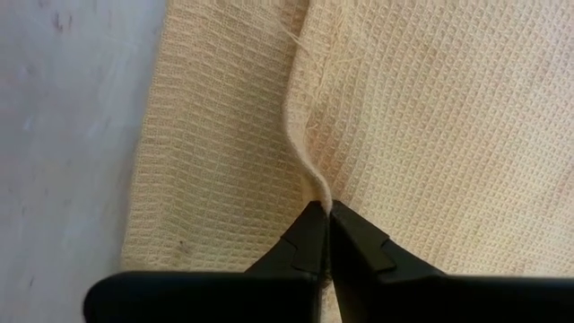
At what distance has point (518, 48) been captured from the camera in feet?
0.418

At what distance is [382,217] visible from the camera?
5.02 inches

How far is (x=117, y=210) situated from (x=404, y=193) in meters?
0.115

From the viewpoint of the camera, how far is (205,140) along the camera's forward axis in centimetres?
10.3

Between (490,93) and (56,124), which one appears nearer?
(56,124)

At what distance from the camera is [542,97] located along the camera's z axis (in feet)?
0.446

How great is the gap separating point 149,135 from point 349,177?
76 millimetres

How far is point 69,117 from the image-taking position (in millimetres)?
94

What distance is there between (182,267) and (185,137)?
0.167 ft

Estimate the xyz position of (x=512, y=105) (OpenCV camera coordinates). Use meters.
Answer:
(0.103, -0.028, 0.133)

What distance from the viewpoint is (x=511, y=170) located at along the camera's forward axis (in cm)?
14.2

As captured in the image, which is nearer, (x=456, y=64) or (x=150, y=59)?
(x=150, y=59)

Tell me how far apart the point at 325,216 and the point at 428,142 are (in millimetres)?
65

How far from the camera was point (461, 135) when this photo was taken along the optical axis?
0.422 feet

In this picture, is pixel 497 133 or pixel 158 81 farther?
pixel 497 133

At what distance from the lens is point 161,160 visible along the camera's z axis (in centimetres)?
10.0

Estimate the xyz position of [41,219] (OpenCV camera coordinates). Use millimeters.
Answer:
(-87, 19, 101)

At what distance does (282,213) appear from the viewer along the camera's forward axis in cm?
11.7

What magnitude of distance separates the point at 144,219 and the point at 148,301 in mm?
75

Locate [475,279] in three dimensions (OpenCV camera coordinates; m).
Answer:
(0.023, 0.014, 0.035)

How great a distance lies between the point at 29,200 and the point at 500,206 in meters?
0.202
